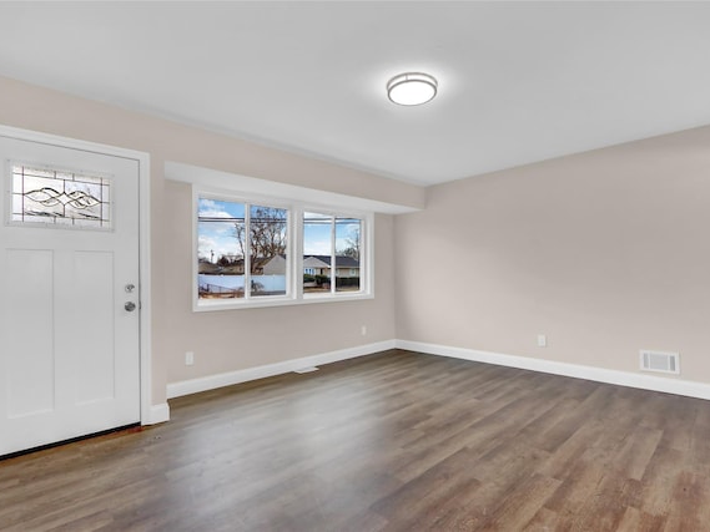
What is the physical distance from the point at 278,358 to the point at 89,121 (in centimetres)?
298

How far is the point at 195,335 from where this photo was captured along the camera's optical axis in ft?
13.2

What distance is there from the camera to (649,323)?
3.82 m

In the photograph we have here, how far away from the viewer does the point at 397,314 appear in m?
6.17

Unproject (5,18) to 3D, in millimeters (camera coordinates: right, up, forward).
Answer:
(-1828, 1301, 2075)

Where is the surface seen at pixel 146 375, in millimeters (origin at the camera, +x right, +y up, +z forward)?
(-1668, -879, 3148)

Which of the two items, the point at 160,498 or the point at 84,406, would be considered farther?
the point at 84,406

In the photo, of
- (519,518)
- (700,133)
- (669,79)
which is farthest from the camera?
(700,133)

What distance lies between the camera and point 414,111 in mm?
3197

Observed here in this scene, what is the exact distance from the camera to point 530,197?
468 centimetres

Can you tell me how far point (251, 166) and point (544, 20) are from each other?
2698mm

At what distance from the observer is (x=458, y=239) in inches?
213

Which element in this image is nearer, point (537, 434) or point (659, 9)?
point (659, 9)

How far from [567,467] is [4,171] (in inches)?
162

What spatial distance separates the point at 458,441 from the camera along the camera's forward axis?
275cm

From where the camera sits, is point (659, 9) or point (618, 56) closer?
point (659, 9)

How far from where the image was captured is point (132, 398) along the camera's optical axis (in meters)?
3.10

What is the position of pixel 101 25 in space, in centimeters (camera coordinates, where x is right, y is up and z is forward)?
(-136, 130, 212)

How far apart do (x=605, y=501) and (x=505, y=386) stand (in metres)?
2.02

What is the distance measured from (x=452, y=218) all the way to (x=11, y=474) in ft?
16.5

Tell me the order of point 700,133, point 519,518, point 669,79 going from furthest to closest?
point 700,133, point 669,79, point 519,518

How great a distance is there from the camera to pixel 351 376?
445 centimetres

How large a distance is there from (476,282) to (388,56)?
350cm
